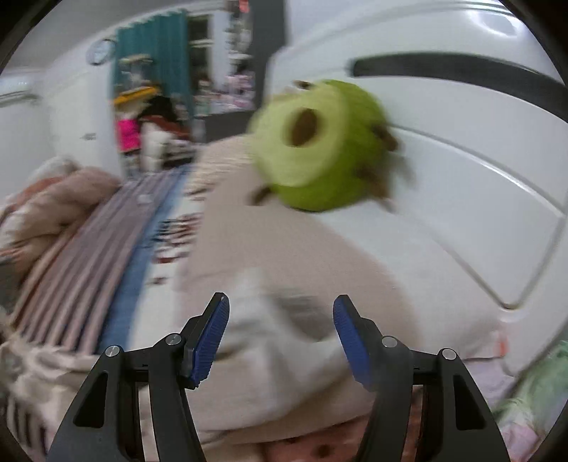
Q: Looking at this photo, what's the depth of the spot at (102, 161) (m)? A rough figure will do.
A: ~2.12 m
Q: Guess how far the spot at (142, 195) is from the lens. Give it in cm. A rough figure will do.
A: ~85 cm
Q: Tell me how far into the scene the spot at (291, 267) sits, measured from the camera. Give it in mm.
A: ~278 mm
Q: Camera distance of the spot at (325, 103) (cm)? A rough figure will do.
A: ~35 cm
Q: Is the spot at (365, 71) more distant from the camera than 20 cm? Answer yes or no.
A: Yes
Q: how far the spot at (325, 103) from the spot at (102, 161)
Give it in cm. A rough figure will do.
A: ~318 cm
